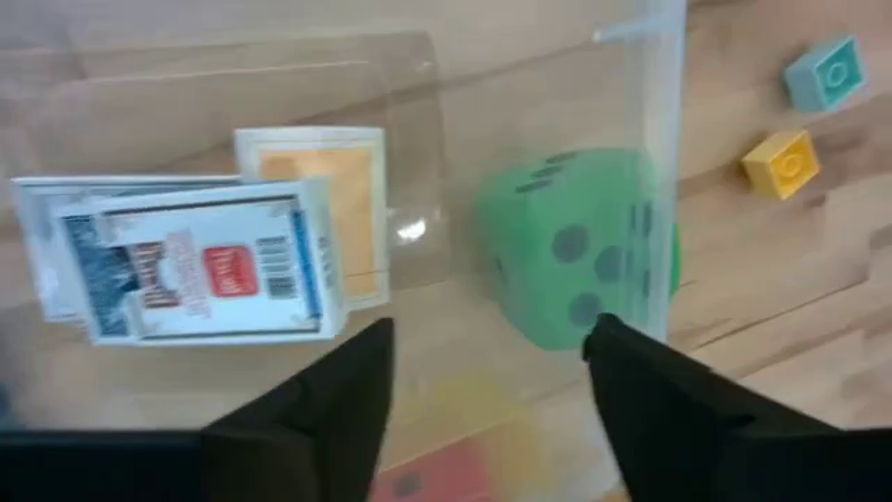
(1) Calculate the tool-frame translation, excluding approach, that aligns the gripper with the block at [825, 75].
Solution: 219 millimetres to the right, then 65 millimetres up
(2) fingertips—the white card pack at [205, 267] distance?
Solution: 135 millimetres
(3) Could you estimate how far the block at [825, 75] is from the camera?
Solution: 273 millimetres
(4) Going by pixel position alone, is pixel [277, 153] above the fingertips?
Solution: yes
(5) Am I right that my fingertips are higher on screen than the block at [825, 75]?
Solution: no
